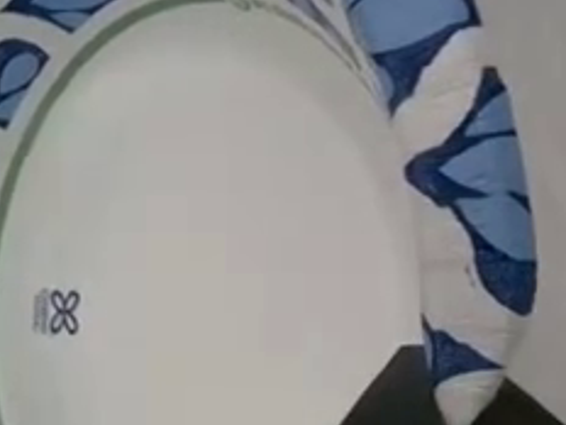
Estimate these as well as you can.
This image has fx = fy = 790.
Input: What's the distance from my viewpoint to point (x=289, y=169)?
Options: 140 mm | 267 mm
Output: 140 mm
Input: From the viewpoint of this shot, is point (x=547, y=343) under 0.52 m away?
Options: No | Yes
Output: Yes
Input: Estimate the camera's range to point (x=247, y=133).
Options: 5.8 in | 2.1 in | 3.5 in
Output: 5.8 in
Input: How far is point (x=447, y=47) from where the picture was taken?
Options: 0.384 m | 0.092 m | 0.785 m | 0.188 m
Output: 0.092 m
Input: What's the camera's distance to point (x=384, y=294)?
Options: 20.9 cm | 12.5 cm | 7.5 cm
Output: 12.5 cm
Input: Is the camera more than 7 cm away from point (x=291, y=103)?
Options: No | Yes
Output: Yes
